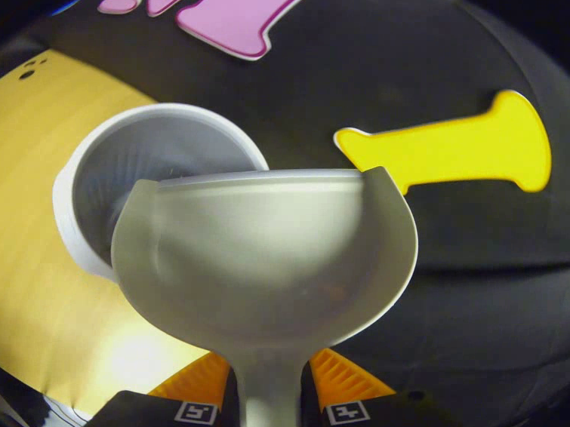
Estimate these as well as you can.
### Need to know if point (237, 235) is further from the camera than point (340, 405).
Yep

### I need to know: is point (278, 174) nearer the camera than point (214, 304) is?
Nope

### Point (94, 124) vs the dustpan near (262, 256): is the first one farther from the camera?
Yep

### In three-dimensional space, how far apart are point (278, 174) and the dustpan near (262, 256)?
0.074 m

### If I drew a straight line from point (214, 304) to point (94, 124), how long would it be?
0.404 m

### Any idea how far point (237, 235) is from point (340, 405)?
0.147 m

